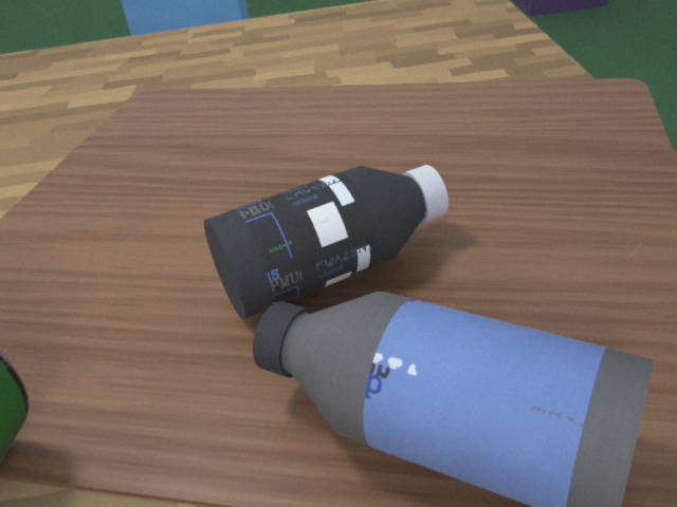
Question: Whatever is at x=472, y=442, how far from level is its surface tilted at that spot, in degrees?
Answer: around 68°

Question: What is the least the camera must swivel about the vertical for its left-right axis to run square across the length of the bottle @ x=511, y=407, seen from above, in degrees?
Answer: around 57°

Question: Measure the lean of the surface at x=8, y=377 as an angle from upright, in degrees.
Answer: around 8°

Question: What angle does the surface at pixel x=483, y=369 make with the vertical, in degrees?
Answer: around 69°

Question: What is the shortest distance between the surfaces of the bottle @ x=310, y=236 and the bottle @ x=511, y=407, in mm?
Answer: around 26 mm

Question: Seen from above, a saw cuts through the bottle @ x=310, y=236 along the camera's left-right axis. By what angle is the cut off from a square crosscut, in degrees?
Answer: around 68°

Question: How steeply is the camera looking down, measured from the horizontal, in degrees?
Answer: around 36°

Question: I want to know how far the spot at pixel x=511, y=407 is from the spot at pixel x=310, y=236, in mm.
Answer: around 139 mm

